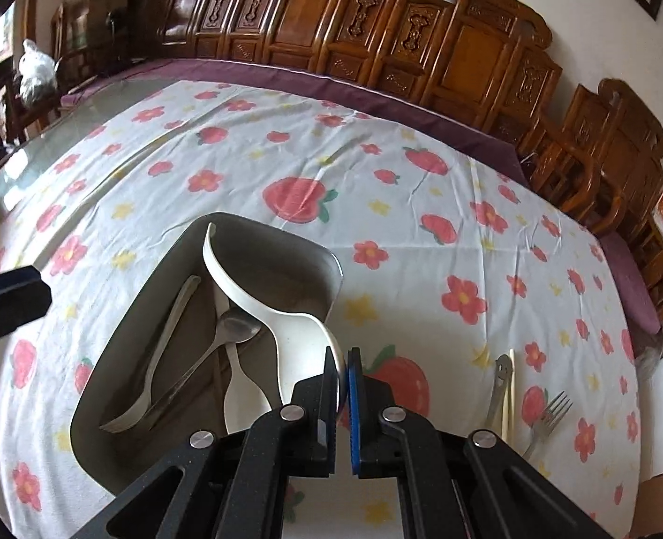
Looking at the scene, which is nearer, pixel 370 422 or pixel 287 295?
pixel 370 422

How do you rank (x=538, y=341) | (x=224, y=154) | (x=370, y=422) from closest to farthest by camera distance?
(x=370, y=422) → (x=538, y=341) → (x=224, y=154)

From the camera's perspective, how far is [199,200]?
0.292m

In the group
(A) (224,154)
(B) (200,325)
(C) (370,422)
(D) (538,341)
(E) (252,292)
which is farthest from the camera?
(A) (224,154)

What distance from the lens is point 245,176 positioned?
0.328 m

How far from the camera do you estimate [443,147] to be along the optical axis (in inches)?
19.30

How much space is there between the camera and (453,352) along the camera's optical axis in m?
0.239

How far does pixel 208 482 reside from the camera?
5.1 centimetres

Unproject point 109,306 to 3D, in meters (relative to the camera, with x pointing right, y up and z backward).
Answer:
(-0.198, -0.029, -0.201)

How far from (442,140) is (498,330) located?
0.709 metres

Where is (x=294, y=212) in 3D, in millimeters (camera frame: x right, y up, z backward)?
(-39, 61, -304)

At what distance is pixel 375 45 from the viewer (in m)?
0.871

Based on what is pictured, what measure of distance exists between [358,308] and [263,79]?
3.224 ft

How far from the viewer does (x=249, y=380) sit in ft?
0.606

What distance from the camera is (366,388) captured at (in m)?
0.092

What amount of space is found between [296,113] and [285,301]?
14.68 inches

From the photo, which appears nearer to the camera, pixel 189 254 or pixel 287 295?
pixel 189 254

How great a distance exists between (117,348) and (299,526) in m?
0.168

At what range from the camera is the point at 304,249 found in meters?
0.215

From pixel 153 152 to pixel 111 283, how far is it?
0.736ft

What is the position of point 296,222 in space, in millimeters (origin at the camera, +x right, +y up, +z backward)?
(-37, 49, -295)

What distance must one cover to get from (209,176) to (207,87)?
360 mm
